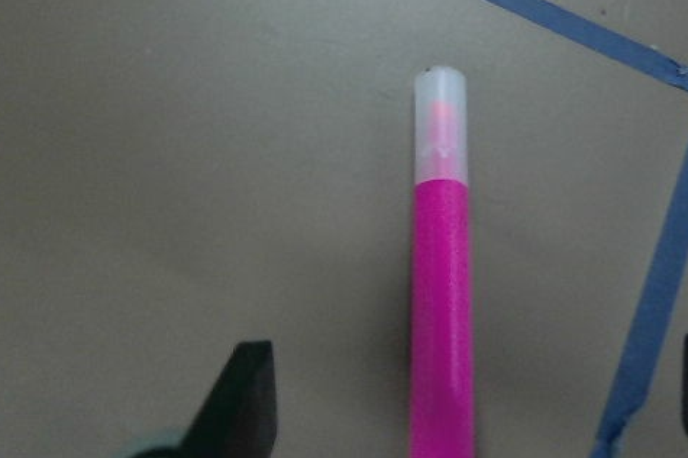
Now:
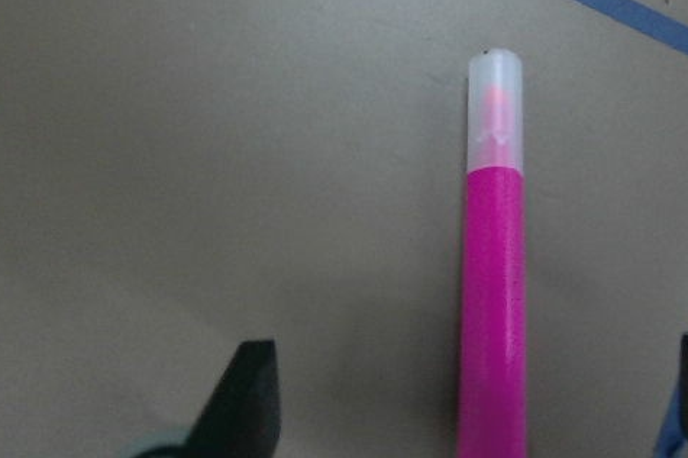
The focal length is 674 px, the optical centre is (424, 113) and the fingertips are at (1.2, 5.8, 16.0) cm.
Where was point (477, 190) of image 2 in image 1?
[423, 202]
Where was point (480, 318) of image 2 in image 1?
[428, 326]
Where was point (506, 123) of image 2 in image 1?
[450, 137]
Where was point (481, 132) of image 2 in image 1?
[426, 146]
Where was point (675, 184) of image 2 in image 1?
[613, 188]
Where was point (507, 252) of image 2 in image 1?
[453, 261]
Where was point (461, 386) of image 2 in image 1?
[412, 380]
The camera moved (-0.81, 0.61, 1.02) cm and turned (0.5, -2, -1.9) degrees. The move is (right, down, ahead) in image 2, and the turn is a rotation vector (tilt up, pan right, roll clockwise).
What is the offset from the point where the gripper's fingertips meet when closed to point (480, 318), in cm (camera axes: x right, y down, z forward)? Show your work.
Match in image 1: (428, 326)
Lens distortion: small
Without the rotation = (428, 326) rotated by (-0.5, 2, 1.9) degrees = (444, 333)
Parallax in x = 444 - 480 = -36 px
Pixels from centre = 444 - 424 = 20 px
Depth = (focal length * move right - pixels from centre * move ahead) / parallax = (674 * (-0.81) - 20 * 1.02) / (-36) = (-545.94 - 20.4) / (-36) = -566.34 / (-36) = 15.7 cm
Right of the camera = (x - centre x) * depth / focal length = (480 - 424) * 15.7 / 674 = 1.3 cm
Down from the camera = (y - centre y) * depth / focal length = (318 - 113) * 15.7 / 674 = 4.8 cm
From the fingertips = (right, down, depth) - fingertips = (1.3, 4.8, 15.7) - (1.2, 5.8, 16.0) = (0.1, -1.0, -0.3) cm
Is that point where the fingertips would close? maybe
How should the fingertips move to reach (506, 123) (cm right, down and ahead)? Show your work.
Match in image 1: (450, 137)
Lens distortion: small
Without the rotation = (450, 137) rotated by (-0.5, 2, 1.9) degrees = (473, 144)
Parallax in x = 473 - 506 = -33 px
Pixels from centre = 473 - 424 = 49 px
Depth = (focal length * move right - pixels from centre * move ahead) / parallax = (674 * (-0.81) - 49 * 1.02) / (-33) = (-545.94 - 49.98) / (-33) = -595.92 / (-33) = 18.1 cm
Right of the camera = (x - centre x) * depth / focal length = (506 - 424) * 18.1 / 674 = 2.2 cm
Down from the camera = (y - centre y) * depth / focal length = (123 - 113) * 18.1 / 674 = 0.3 cm
From the fingertips = (right, down, depth) - fingertips = (2.2, 0.3, 18.1) - (1.2, 5.8, 16.0) = (1.0, -5.5, 2.1) cm
Is that point where the fingertips would close? no
